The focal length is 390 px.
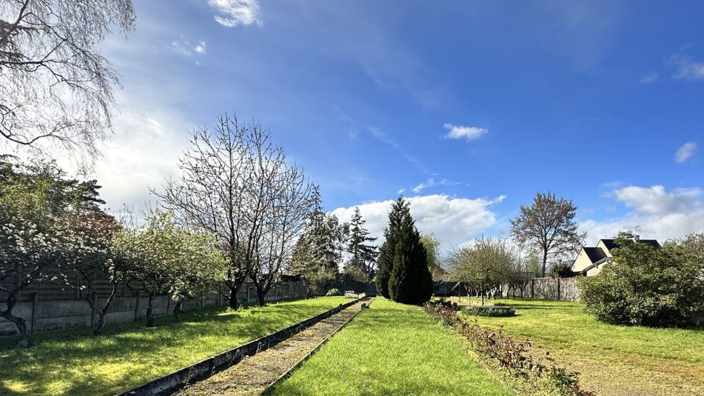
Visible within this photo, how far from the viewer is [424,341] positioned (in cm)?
939

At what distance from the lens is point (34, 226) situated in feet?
30.1

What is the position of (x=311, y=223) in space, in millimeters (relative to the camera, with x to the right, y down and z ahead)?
(-2160, 1527, 22944)

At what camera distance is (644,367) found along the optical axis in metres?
6.95

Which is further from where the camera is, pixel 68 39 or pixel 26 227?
pixel 68 39

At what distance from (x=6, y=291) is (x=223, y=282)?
11.6 meters

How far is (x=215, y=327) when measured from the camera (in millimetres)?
11132

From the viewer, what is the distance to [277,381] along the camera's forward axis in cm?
569

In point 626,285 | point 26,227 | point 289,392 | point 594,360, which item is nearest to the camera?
point 289,392

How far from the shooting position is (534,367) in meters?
5.90

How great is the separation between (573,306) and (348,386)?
2241cm

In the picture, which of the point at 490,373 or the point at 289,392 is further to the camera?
the point at 490,373

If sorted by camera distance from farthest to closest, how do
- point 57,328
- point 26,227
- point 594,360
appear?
point 57,328 → point 26,227 → point 594,360

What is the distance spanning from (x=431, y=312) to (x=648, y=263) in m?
9.09

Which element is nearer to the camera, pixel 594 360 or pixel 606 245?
pixel 594 360

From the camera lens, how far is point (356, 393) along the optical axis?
5.11m

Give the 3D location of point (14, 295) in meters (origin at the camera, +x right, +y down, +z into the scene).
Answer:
(-6.75, 2.02, 8.85)

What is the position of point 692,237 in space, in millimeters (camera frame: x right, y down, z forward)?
(28294, 3236, 29315)

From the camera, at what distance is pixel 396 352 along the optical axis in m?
7.95

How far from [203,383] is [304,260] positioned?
16.0 metres

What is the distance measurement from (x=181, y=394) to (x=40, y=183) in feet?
27.3

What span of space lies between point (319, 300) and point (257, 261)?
9.91 metres

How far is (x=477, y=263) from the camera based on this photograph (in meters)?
25.8
